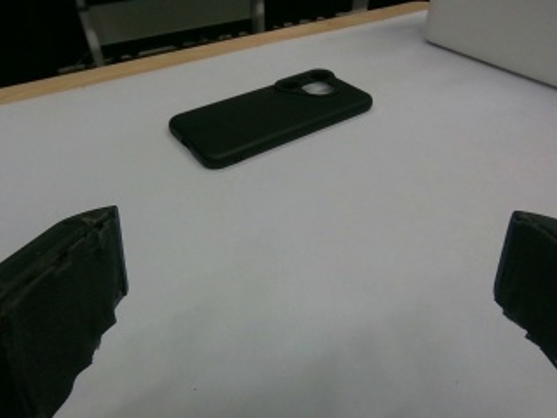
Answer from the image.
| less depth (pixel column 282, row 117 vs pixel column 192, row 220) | Pixel column 192, row 220 |
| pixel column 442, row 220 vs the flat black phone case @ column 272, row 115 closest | Pixel column 442, row 220 |
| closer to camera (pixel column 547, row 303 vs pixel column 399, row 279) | Pixel column 547, row 303 |
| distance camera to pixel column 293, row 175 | 26 centimetres |
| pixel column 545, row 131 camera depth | 31 centimetres |
